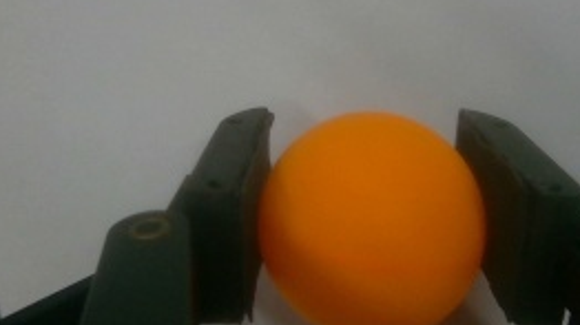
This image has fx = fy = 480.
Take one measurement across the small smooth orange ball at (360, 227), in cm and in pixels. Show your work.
Actual size ≈ 3.6 cm
Edges: (260, 227), (483, 227)
Apparent size = 483 - 260 = 223 px
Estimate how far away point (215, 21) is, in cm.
13.8
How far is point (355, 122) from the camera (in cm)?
8.1
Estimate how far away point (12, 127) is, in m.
0.126
